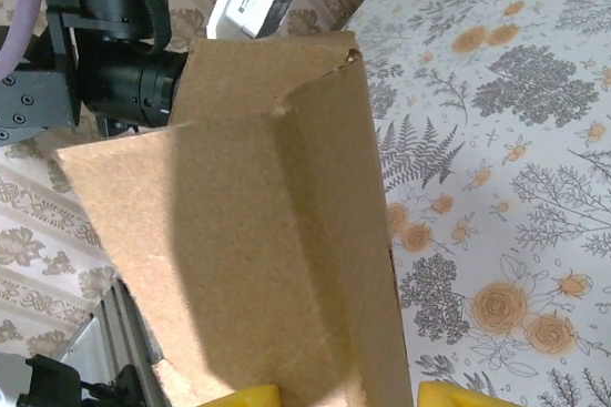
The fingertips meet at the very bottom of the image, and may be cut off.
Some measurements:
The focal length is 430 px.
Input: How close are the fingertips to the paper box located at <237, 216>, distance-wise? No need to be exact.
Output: about 2 in
